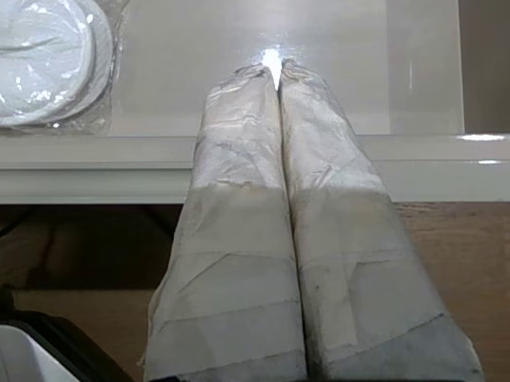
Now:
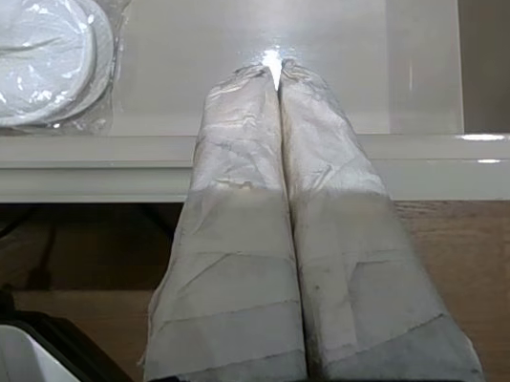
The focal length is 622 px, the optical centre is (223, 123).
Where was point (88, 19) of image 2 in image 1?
[87, 19]
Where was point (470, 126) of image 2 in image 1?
[470, 126]
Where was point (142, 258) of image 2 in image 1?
[142, 257]
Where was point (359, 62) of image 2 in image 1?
[359, 61]
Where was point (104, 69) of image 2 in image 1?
[103, 68]
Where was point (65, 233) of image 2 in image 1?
[64, 232]
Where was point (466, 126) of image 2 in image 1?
[466, 126]
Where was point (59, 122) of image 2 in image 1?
[58, 122]
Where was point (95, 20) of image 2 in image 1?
[94, 19]
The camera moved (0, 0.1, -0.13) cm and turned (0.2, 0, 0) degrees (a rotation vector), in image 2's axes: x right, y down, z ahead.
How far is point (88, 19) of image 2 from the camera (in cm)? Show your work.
Same point in image 1: (87, 19)
Lens distortion: small
With the camera's turn undone = (87, 19) rotated by (-0.2, 0, 0) degrees = (87, 21)
Disparity in y = 21 - 19 = 2 px, too small to triangulate
Estimated depth ≈ 46.1 cm
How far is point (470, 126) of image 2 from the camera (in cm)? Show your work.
Same point in image 1: (470, 126)
Lens distortion: small
With the camera's turn undone = (470, 126) rotated by (-0.2, 0, 0) degrees = (470, 128)
Disparity in y = 128 - 126 = 2 px, too small to triangulate
Estimated depth ≈ 45.6 cm
